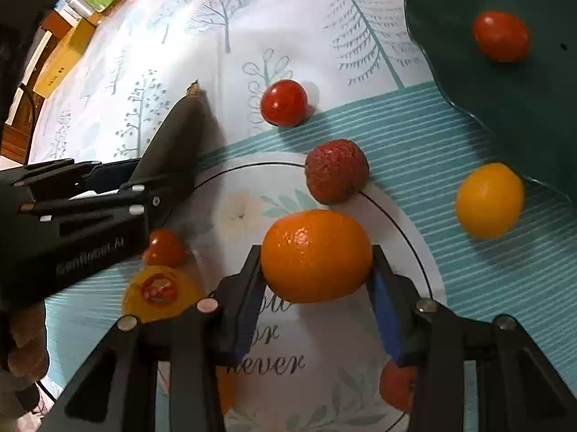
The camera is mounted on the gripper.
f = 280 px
From the image, the width of the orange at (315, 253) is estimated at 4.3 centimeters.
The dark brown round fruit at (336, 169) is roughly 2.9 centimeters across.
Comparing how far the scalloped dark green plate at (548, 109) and the orange at (315, 253) are from the camera, the farther is the scalloped dark green plate.
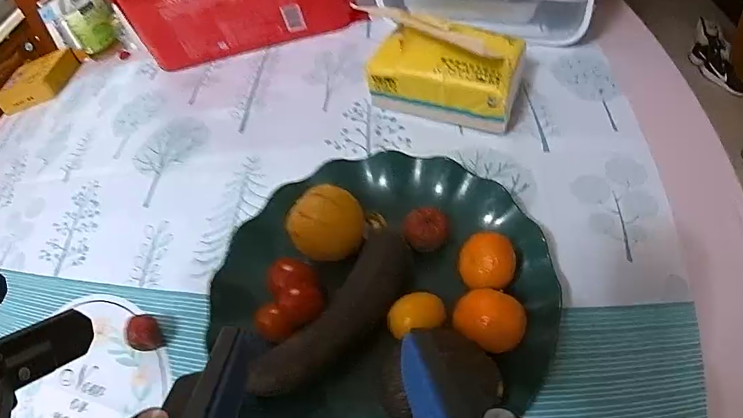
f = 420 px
From the image, the width of the large yellow fruit at (324, 224) is estimated at 5.2 centimeters.
Comparing how far the large yellow fruit at (324, 224) and the yellow tissue pack at (420, 75) are from the camera, the farther is the yellow tissue pack.
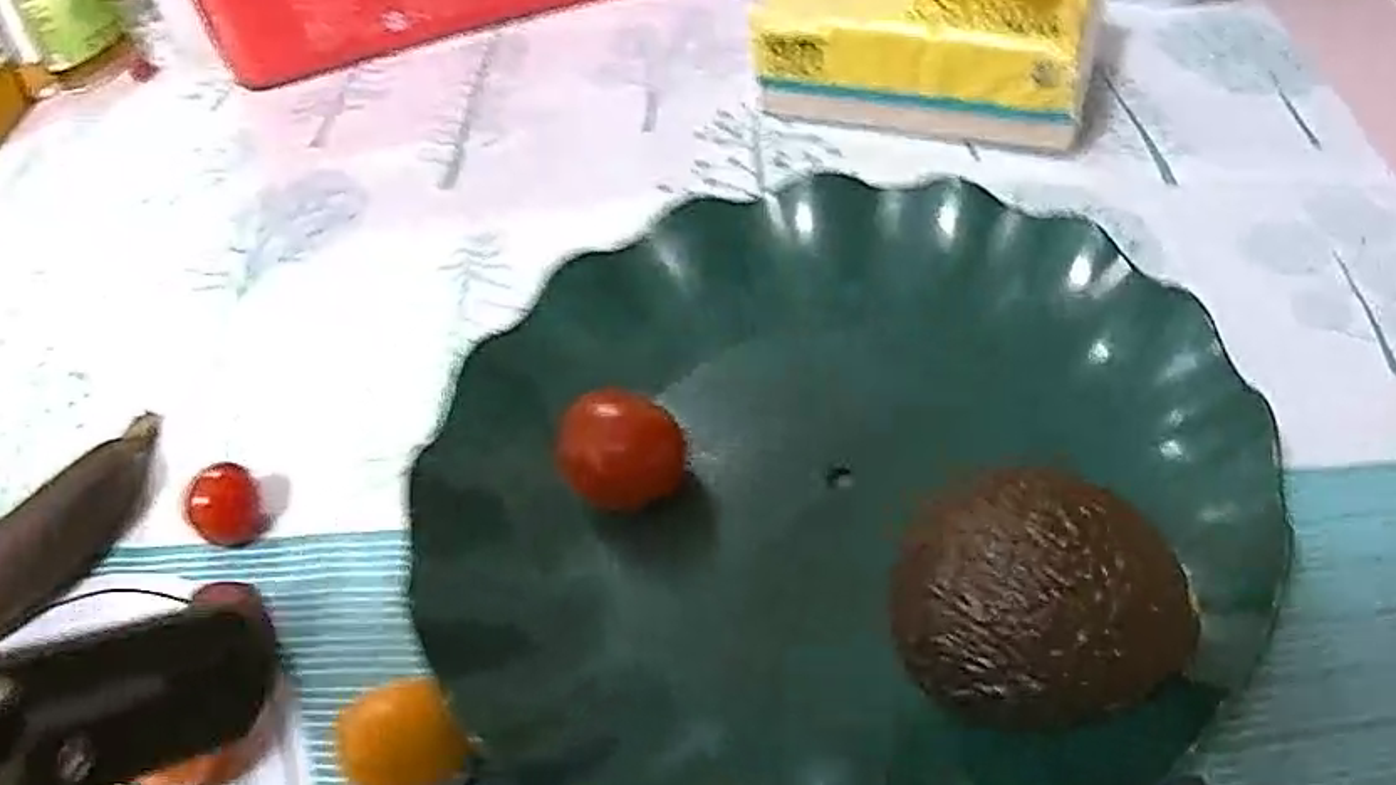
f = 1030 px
Comparing how far the dark brown round fruit at (1041, 604) and the green plate at (687, 680) are from the camera, the farther is the green plate.
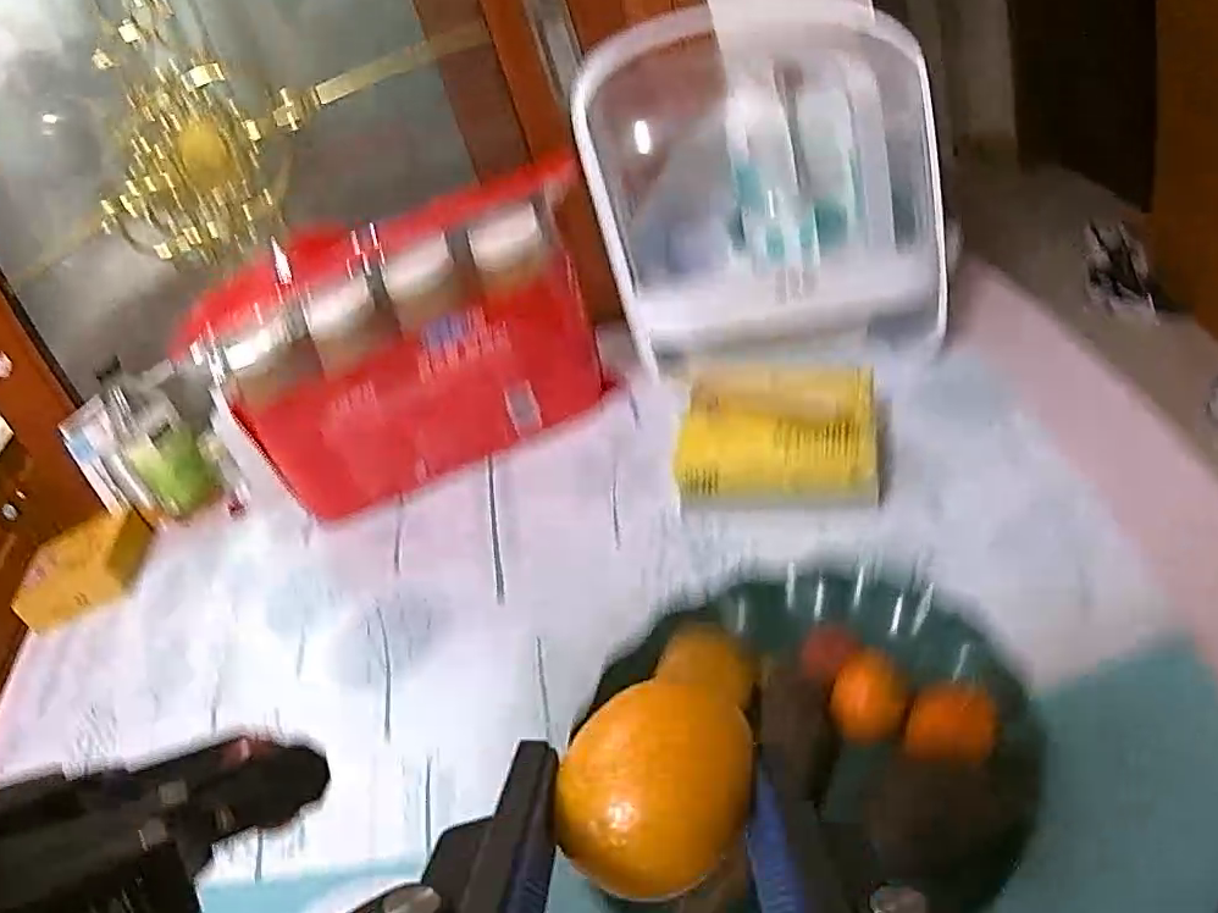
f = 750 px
Comparing how far the dark green plate at (923, 627) and the large yellow fruit at (651, 803) are from the camera, the farther is the dark green plate.
